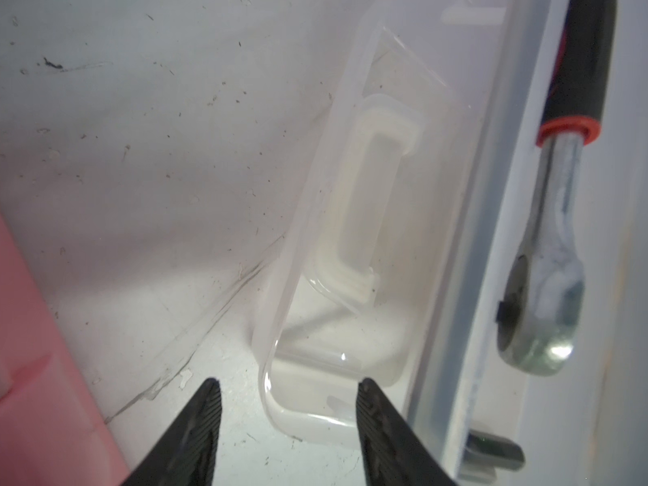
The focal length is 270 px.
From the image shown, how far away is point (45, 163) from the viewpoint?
0.118 meters

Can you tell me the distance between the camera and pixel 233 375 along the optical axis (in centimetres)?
16.6

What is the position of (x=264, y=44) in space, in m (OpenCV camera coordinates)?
(-0.039, -0.119, 0.170)

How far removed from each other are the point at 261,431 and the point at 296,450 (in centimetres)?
3.2

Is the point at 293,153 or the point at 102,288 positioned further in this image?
the point at 293,153

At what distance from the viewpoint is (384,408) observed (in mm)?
80

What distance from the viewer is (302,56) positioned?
0.599 ft

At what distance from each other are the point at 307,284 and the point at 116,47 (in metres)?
0.168

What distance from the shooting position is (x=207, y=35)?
0.153m

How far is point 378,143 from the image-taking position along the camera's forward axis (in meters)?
0.210

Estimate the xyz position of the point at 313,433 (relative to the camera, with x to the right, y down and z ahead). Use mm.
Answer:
(-9, 127, 194)

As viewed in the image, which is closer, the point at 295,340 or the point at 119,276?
the point at 119,276

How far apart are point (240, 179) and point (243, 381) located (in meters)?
0.120

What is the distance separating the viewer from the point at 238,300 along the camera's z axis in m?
0.166

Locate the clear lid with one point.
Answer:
[369,201]

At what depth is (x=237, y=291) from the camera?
0.543ft

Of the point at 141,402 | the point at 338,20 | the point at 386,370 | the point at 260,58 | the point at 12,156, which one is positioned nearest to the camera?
the point at 12,156

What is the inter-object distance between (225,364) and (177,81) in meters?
0.159
